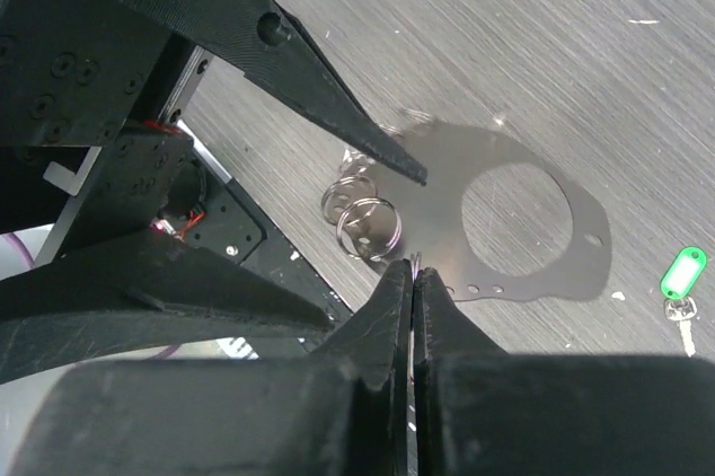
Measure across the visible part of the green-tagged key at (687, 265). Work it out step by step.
Real size ≈ 5.0 cm
Endpoints: (667, 297), (699, 248)
Apparent size = √((699 − 667)² + (297 − 248)²) = 59 px
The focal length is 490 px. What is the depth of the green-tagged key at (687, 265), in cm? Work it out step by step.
Depth = focal length × real size / apparent size = 490 × 5.0 / 59 = 41.5 cm
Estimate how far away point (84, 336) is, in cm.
12.4
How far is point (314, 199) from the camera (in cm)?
47.6
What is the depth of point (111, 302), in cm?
12.8
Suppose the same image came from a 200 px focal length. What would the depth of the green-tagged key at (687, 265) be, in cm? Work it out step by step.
Depth = focal length × real size / apparent size = 200 × 5.0 / 59 = 16.9 cm
